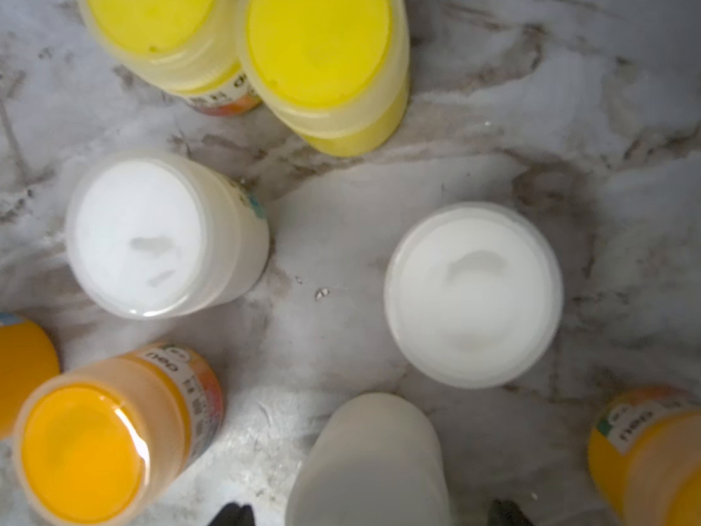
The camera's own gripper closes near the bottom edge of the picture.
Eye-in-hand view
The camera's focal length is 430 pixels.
Image up/down needed from the tool axis for the white can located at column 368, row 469: up
